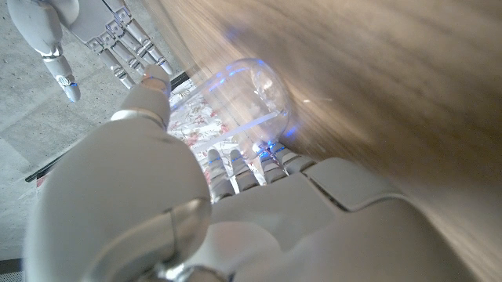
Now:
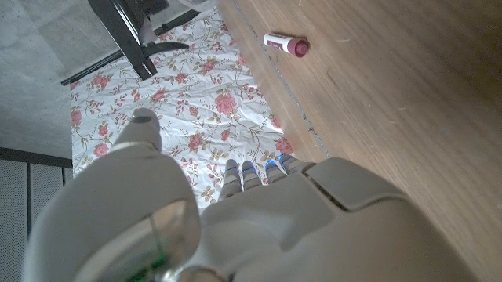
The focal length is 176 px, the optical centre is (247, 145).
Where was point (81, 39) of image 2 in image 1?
[50, 132]
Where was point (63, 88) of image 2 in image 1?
[27, 184]
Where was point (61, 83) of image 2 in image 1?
[26, 179]
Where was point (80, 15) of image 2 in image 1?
[49, 110]
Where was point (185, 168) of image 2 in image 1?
hidden
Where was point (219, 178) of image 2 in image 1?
hidden
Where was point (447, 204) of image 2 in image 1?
out of view
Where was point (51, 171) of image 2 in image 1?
[11, 279]
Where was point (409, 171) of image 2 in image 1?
out of view
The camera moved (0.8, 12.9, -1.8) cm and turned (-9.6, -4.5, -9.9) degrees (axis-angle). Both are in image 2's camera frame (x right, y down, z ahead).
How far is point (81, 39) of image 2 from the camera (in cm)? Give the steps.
Match in image 1: (50, 132)
Lens distortion: small, but non-square pixels can throw off triangulation
Estimated depth ≈ 82.2 cm
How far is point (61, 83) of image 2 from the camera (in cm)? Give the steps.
Match in image 1: (26, 179)
Lens distortion: small, but non-square pixels can throw off triangulation
Estimated depth ≈ 92.4 cm
